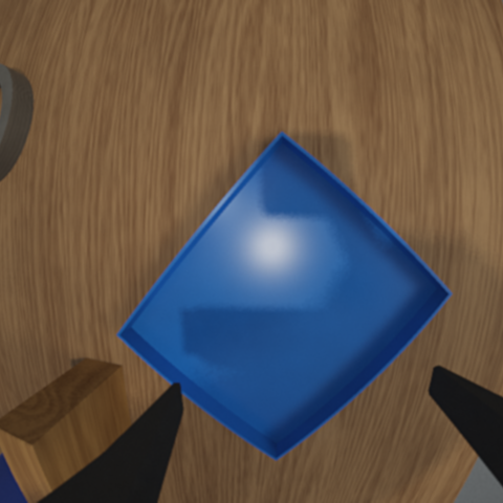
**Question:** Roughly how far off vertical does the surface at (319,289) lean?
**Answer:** 90°

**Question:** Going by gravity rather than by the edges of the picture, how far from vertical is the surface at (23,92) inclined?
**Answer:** 0°

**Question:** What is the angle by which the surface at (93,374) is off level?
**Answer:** 90°

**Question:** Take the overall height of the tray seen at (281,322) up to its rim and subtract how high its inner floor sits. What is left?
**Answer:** 0.6 in

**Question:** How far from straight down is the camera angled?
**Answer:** 8°

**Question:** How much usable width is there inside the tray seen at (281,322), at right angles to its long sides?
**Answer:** 4.7 in

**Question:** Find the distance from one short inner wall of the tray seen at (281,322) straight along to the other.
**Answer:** 5.5 in

